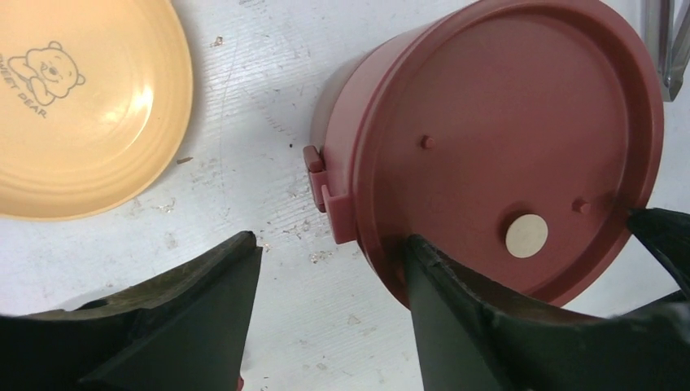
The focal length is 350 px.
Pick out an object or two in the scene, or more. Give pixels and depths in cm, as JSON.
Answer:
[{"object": "flat maroon disc lid", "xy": [504, 122], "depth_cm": 14.7}, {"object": "small pale round button", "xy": [526, 235], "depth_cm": 15.6}, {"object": "yellow-orange plate", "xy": [81, 122], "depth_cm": 24.9}]

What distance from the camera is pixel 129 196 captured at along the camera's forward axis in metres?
0.250

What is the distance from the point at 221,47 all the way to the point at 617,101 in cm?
24.6

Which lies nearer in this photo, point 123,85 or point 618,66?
point 618,66

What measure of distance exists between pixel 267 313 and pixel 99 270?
144 mm

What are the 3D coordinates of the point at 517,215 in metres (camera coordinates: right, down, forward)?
(0.080, 0.007, 0.160)

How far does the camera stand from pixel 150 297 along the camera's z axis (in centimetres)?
7.9

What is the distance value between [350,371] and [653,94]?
338 mm

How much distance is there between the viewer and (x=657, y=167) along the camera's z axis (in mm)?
162

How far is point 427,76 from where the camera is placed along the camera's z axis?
5.21 inches

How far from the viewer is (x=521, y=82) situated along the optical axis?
0.468 feet

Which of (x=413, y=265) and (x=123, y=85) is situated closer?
(x=413, y=265)

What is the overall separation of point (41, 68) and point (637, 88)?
345 mm

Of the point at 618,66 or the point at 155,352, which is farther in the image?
the point at 618,66

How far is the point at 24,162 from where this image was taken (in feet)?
0.814

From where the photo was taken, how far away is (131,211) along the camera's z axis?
10.93 inches

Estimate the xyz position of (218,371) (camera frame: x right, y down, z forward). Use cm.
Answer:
(-3.6, 5.0, 10.2)

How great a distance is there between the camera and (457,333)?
79 millimetres
